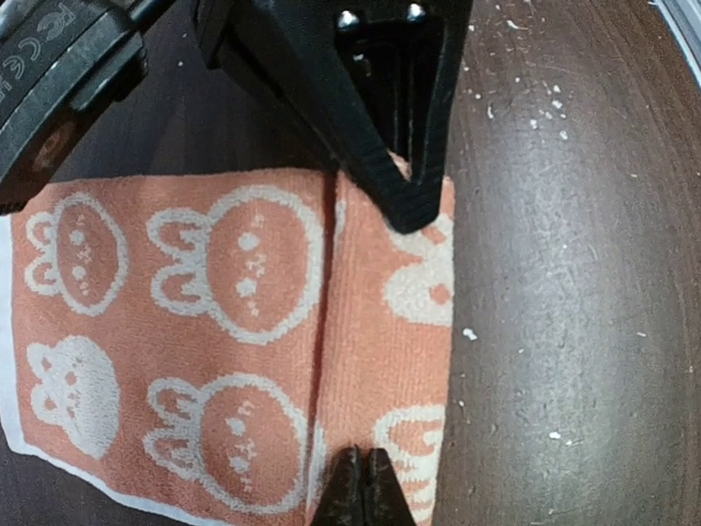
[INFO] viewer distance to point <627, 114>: 12 cm
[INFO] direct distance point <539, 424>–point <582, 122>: 12 cm
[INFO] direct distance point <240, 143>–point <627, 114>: 17 cm
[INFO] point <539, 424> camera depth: 11 cm
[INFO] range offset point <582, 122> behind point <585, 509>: 2 cm
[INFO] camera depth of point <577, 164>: 12 cm
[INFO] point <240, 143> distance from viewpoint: 14 cm
